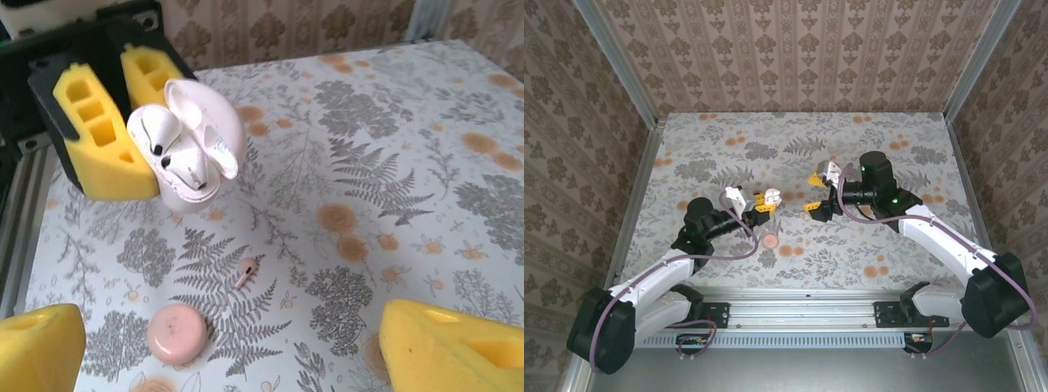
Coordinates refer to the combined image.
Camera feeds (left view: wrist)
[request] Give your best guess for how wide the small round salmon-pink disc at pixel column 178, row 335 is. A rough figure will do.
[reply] 5cm.
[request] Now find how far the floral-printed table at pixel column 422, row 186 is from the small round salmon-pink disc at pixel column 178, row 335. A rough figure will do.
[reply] 32cm.
